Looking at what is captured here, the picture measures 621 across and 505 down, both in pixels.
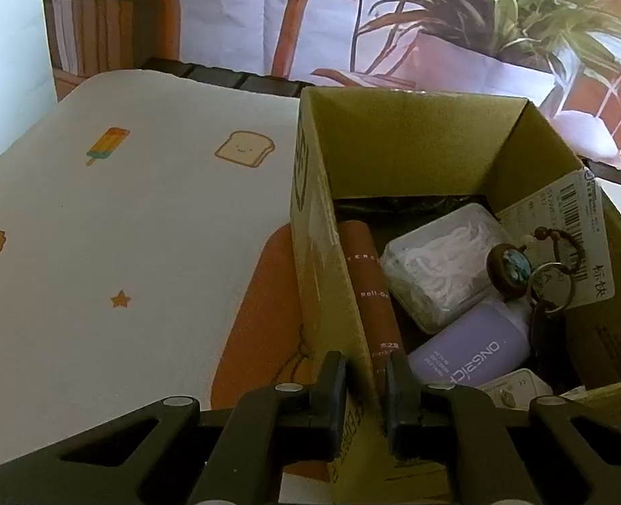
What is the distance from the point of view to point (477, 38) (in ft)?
1.378

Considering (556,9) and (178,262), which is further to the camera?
(556,9)

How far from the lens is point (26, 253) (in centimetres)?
29.8

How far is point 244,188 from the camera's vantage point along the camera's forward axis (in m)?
0.361

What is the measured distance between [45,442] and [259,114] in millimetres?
320

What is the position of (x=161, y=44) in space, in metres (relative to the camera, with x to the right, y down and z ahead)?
(-0.167, -0.225, 0.502)

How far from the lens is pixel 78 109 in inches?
16.51

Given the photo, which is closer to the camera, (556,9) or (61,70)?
(556,9)

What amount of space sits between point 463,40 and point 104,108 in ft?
1.112

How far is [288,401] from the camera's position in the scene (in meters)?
0.097

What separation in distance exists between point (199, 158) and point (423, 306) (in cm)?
21.4

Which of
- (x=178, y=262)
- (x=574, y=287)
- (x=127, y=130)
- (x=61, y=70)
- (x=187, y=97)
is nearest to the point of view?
(x=574, y=287)

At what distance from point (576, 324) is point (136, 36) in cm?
50.9

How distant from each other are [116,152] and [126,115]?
0.057 meters

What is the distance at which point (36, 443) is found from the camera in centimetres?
21.5

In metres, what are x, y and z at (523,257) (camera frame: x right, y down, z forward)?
(0.116, 0.003, 0.257)

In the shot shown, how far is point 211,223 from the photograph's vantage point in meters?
0.334

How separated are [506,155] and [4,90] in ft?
3.332

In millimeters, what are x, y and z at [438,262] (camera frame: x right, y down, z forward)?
(71, 6, 274)

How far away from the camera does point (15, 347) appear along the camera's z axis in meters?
0.250

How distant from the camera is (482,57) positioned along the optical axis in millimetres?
431

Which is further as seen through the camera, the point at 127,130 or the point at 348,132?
the point at 127,130

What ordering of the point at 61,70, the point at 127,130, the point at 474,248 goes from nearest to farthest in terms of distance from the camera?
the point at 474,248 → the point at 127,130 → the point at 61,70
